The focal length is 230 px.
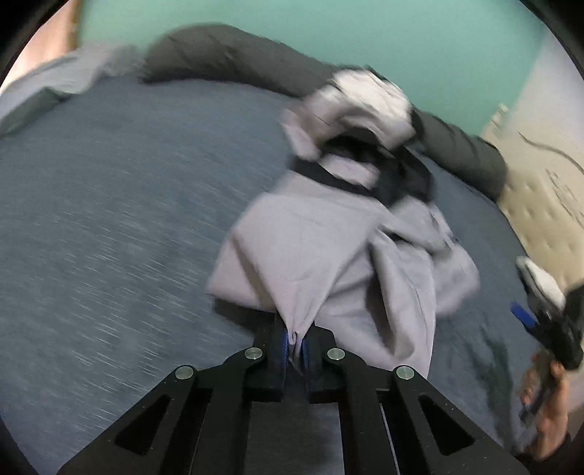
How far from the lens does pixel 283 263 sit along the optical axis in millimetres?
119

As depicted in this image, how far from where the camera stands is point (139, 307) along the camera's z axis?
15.4 cm

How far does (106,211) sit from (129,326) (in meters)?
0.138

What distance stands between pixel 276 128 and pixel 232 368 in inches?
18.89

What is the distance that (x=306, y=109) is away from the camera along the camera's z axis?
39.4 centimetres

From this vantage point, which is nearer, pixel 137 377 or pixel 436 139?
pixel 137 377

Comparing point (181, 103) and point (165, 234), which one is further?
point (181, 103)

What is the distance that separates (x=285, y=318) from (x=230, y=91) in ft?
2.189

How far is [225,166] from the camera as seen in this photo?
0.300 meters

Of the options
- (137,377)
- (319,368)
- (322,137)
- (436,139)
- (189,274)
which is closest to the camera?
(319,368)

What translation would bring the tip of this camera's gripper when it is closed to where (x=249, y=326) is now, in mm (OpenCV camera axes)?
(-37, 34, 55)

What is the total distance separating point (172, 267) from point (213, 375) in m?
0.150

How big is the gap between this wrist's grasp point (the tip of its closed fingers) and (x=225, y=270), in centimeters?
4.6

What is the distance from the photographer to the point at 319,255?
0.415ft

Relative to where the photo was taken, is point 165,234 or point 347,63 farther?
point 347,63

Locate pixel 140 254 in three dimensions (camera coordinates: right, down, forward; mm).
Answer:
(-145, 6, 179)

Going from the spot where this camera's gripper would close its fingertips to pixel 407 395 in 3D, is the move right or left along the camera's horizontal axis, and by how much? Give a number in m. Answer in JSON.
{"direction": "right", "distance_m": 0.036}

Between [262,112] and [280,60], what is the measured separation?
30.9cm

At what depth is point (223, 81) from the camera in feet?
1.862

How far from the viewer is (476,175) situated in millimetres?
730

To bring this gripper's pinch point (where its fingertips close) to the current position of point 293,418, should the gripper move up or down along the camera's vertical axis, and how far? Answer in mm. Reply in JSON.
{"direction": "down", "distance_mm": 105}

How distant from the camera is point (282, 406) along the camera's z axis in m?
0.152

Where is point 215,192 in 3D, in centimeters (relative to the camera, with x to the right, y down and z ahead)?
(-9.4, -6.9, 26.0)

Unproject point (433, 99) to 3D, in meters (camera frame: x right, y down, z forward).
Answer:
(0.736, -0.776, 0.801)

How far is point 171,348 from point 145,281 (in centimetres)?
6.5

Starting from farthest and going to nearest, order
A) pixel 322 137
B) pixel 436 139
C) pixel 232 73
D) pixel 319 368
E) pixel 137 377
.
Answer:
pixel 436 139 > pixel 232 73 > pixel 322 137 > pixel 137 377 > pixel 319 368

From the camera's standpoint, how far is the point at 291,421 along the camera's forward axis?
145mm
